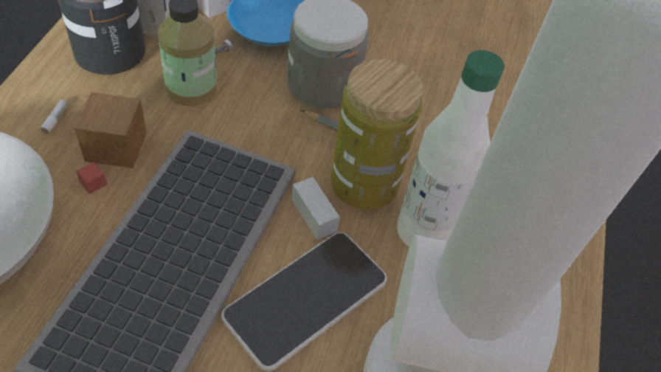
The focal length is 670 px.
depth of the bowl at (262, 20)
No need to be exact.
880 mm
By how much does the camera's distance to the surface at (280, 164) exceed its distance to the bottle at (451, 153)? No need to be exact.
150 mm
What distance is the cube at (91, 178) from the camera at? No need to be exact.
680 mm
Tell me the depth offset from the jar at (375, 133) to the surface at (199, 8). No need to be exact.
276 mm
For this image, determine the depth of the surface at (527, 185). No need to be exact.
317 mm
